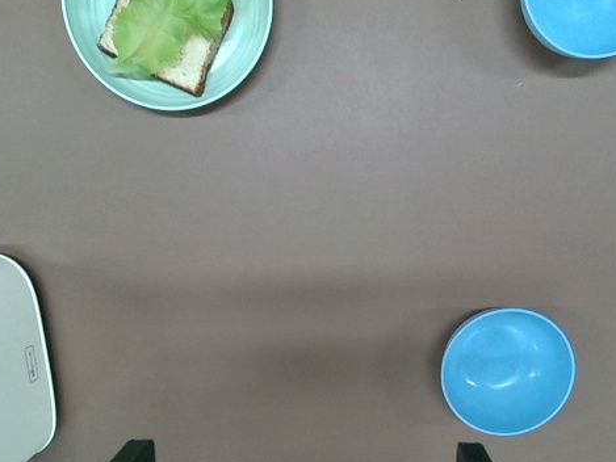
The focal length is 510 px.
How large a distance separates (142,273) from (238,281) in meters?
0.10

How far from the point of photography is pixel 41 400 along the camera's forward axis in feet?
1.78

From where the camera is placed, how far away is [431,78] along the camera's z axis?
0.51 meters

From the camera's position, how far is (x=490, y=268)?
52.7 centimetres

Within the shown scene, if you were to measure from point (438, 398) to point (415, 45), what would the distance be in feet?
1.23

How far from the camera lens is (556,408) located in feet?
1.61

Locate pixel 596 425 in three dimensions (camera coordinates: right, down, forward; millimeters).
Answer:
(326, 220, 539)

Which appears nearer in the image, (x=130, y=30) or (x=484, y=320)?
(x=130, y=30)

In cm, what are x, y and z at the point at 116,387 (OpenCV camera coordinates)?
(-21.4, 17.6, 57.2)

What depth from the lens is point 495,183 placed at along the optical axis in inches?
20.35

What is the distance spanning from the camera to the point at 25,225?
1.825 ft

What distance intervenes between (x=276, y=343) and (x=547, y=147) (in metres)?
0.35

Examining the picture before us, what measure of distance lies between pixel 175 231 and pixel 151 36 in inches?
7.48

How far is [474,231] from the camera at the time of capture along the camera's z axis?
0.52 meters

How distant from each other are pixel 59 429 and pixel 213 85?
421 millimetres

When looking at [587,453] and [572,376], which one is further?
[587,453]

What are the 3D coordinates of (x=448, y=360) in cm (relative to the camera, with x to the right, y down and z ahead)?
(14.8, 13.6, 51.9)

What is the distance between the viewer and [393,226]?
529mm

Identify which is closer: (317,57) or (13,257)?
(317,57)

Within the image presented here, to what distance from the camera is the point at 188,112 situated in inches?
20.90

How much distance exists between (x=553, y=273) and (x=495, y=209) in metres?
0.10
